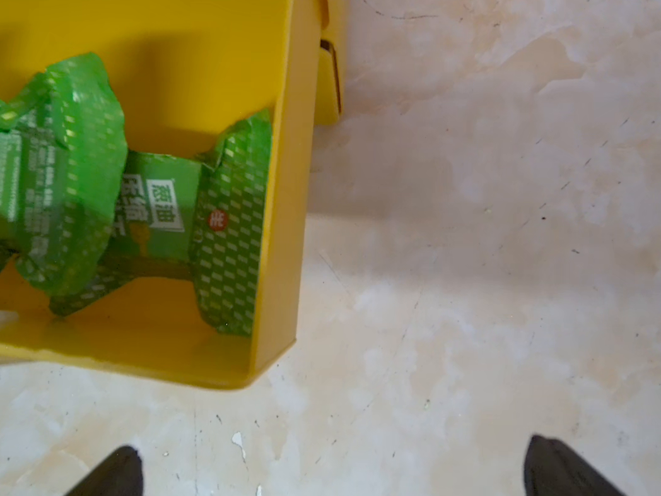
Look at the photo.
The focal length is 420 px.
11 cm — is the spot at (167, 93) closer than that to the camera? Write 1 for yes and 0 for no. 0
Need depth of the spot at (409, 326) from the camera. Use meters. Around 0.221 m
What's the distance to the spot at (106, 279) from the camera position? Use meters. Around 0.147 m
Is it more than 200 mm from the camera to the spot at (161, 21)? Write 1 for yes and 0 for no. 0
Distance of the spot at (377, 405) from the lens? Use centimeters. Around 21.8 cm
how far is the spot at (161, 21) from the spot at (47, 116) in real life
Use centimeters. Around 5.6 cm
